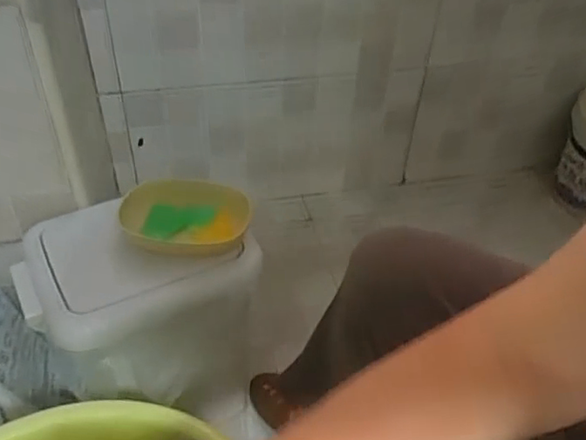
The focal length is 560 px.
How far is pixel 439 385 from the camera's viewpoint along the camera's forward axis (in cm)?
31.1

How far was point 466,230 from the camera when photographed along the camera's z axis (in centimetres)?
143.3

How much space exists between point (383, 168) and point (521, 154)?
0.346 meters

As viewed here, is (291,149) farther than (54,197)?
Yes

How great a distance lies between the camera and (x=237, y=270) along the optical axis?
0.651m

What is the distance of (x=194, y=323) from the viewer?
64.0cm

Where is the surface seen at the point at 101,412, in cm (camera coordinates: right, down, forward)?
(-17.8, 17.9, 52.1)

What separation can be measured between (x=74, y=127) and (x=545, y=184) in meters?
1.116

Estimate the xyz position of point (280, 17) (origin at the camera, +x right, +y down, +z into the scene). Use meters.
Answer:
(-0.023, -0.372, 1.031)

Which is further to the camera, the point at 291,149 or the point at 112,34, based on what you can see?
the point at 291,149

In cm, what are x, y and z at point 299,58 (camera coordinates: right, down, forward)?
(1.3, -31.0, 107.2)

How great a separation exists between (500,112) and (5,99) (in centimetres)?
105.4

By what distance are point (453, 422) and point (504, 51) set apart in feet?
3.499

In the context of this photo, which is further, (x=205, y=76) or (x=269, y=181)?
(x=269, y=181)

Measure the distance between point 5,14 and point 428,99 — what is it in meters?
0.882

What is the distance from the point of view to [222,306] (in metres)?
0.649

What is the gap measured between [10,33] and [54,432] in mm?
387

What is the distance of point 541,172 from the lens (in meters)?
1.411

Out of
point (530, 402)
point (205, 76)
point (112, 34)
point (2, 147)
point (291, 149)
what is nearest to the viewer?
point (530, 402)

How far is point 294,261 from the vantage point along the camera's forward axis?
106.1 cm

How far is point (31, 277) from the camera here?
0.607 meters

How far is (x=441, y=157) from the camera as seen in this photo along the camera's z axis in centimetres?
132.5

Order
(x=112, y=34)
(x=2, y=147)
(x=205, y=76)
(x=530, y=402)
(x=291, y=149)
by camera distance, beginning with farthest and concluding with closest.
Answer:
(x=291, y=149), (x=205, y=76), (x=112, y=34), (x=2, y=147), (x=530, y=402)
